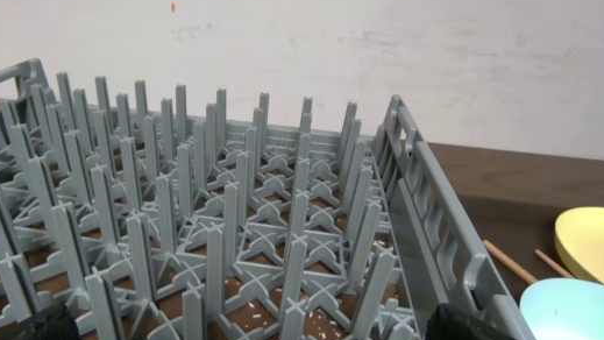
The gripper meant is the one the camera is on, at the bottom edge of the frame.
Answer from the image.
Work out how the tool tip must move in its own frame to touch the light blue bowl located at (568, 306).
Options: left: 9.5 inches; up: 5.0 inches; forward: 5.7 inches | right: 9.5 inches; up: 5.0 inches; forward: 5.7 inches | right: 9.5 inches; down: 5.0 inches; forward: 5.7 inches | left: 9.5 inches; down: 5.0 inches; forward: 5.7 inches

right: 9.5 inches; down: 5.0 inches; forward: 5.7 inches

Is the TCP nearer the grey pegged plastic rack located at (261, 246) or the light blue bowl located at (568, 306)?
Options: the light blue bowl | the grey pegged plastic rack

the grey pegged plastic rack

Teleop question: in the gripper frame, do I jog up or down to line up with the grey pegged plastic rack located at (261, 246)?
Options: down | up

down

